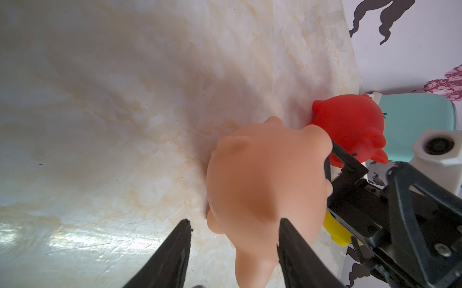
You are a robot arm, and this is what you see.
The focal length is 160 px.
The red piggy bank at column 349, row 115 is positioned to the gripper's right.
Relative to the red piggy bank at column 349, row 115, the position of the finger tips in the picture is lower.
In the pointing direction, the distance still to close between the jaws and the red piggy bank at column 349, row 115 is 17.6 cm.
